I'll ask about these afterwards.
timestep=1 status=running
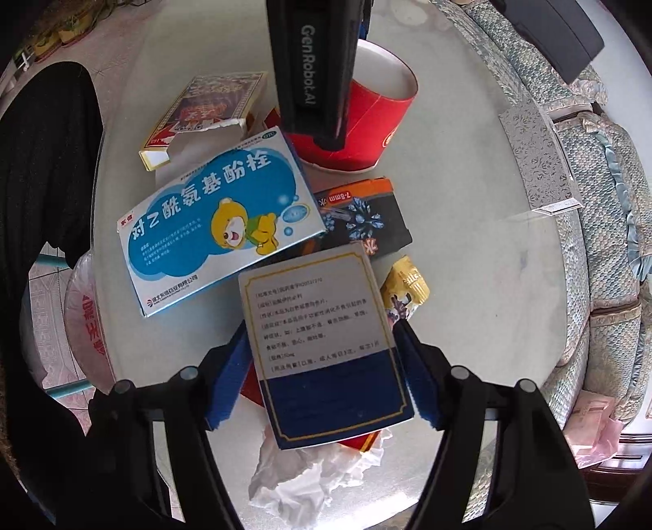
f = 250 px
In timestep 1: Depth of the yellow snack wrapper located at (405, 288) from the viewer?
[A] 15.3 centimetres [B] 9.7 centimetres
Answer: [A] 15.3 centimetres
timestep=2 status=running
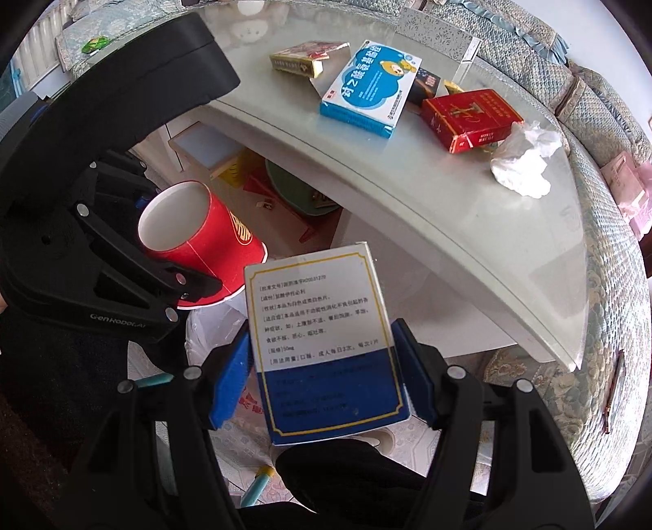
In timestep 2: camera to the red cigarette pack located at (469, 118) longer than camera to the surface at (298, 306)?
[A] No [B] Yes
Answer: [B] Yes
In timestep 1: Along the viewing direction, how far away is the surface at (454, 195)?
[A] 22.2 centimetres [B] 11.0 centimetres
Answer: [A] 22.2 centimetres
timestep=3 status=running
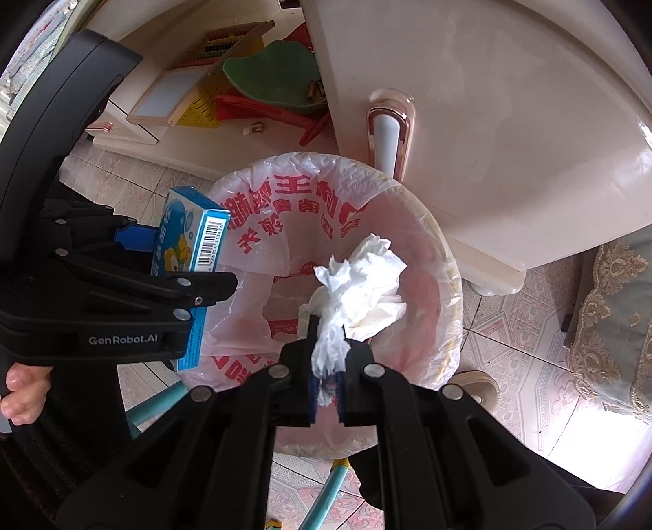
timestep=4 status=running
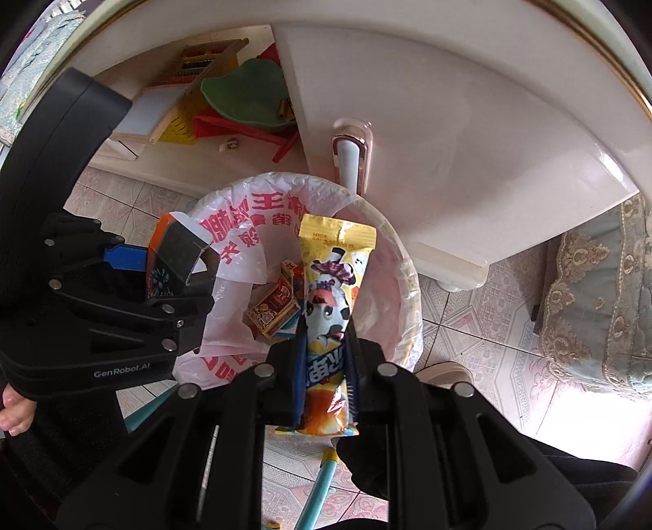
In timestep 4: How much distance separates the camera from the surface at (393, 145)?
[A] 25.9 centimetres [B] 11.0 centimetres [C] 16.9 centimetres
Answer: [C] 16.9 centimetres
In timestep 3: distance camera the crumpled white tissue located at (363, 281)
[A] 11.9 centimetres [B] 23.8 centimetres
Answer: [A] 11.9 centimetres
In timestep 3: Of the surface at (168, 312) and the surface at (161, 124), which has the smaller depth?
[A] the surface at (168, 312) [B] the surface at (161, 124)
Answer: [A] the surface at (168, 312)
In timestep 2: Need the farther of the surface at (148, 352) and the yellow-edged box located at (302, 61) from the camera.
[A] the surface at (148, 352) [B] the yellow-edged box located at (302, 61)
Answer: [A] the surface at (148, 352)
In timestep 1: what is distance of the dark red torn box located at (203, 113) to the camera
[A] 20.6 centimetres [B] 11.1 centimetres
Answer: [B] 11.1 centimetres
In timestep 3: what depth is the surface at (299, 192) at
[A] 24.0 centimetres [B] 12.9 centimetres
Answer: [A] 24.0 centimetres
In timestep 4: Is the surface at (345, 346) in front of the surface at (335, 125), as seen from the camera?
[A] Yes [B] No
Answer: [A] Yes
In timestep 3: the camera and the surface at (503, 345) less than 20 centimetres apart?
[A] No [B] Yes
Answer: [A] No
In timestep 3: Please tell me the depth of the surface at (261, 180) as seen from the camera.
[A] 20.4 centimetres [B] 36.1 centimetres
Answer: [A] 20.4 centimetres
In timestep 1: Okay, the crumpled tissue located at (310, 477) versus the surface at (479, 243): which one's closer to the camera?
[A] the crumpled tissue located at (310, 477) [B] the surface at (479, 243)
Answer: [A] the crumpled tissue located at (310, 477)
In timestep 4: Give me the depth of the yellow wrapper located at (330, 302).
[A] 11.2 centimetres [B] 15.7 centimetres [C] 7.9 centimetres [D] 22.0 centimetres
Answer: [A] 11.2 centimetres
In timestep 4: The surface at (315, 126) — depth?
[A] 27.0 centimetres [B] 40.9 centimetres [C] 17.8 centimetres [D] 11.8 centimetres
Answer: [C] 17.8 centimetres
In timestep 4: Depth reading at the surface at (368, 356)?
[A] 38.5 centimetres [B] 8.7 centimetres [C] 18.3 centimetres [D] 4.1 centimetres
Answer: [B] 8.7 centimetres
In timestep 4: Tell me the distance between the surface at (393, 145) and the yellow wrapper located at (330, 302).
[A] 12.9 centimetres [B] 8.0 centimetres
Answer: [A] 12.9 centimetres
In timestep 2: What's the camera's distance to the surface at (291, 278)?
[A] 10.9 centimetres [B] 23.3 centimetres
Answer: [A] 10.9 centimetres
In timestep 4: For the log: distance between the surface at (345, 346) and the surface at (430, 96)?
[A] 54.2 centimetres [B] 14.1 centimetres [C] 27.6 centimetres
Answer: [B] 14.1 centimetres
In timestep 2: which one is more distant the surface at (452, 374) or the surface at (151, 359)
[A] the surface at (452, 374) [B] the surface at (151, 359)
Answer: [B] the surface at (151, 359)
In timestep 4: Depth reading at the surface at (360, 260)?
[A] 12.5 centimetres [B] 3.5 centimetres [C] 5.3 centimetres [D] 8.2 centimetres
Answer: [A] 12.5 centimetres
